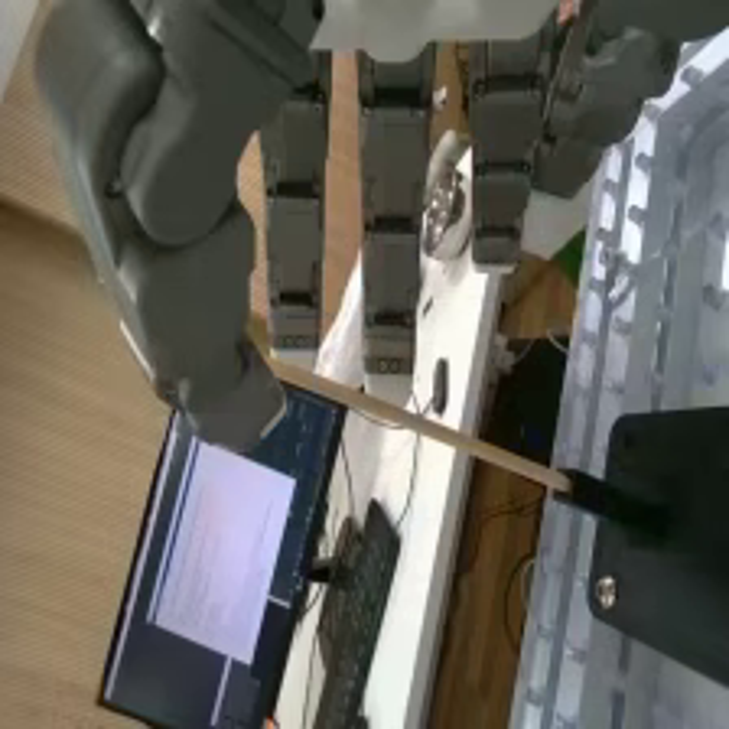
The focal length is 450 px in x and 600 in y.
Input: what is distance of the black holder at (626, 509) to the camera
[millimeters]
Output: 174
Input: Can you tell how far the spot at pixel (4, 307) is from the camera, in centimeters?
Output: 231.0
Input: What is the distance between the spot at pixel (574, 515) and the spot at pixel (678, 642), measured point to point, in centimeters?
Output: 8.9
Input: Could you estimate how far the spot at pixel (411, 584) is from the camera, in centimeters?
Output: 57.1
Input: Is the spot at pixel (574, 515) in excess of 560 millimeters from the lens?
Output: No.
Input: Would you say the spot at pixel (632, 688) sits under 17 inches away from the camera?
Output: Yes.
